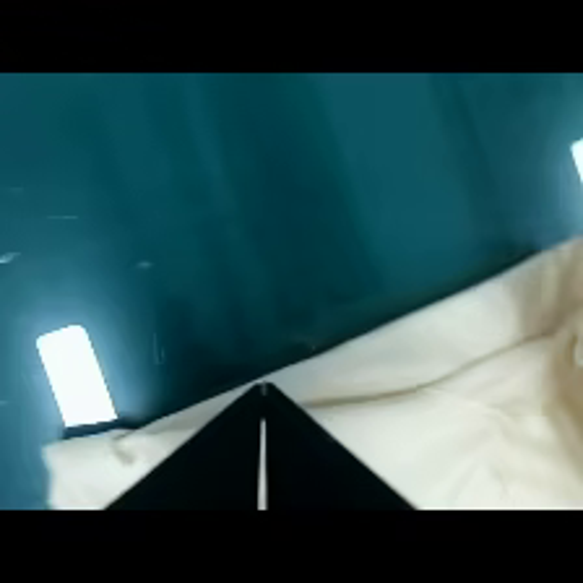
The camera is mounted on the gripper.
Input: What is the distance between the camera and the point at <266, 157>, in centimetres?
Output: It's 33.4 centimetres away.
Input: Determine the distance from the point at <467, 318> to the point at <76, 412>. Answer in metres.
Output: Approximately 0.216 metres.
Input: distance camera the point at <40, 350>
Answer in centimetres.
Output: It's 31.8 centimetres away.
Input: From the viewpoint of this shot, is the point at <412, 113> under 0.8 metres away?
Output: yes
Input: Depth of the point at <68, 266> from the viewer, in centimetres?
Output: It's about 32.1 centimetres away.
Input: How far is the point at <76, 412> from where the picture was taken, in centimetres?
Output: Depth: 32.0 centimetres.
